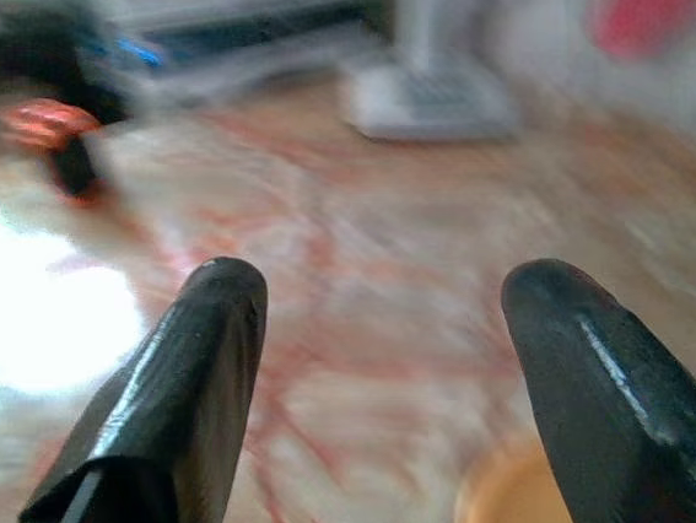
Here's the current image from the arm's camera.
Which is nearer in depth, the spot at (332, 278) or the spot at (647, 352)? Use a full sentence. The spot at (332, 278) and the spot at (647, 352) differ in depth, and the closer of them is the spot at (647, 352).
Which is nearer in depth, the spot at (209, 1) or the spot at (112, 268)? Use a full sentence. The spot at (209, 1) and the spot at (112, 268) differ in depth, and the closer of them is the spot at (112, 268).
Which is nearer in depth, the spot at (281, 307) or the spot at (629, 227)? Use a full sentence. The spot at (281, 307) and the spot at (629, 227) differ in depth, and the closer of them is the spot at (281, 307).
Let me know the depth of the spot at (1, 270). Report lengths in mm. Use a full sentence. In camera coordinates, the spot at (1, 270) has a depth of 490 millimetres.
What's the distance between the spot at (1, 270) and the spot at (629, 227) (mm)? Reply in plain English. Straight-line distance, the spot at (1, 270) to the spot at (629, 227): 627 millimetres.
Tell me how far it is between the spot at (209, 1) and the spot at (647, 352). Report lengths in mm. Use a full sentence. The Euclidean distance from the spot at (209, 1) to the spot at (647, 352) measures 1059 millimetres.
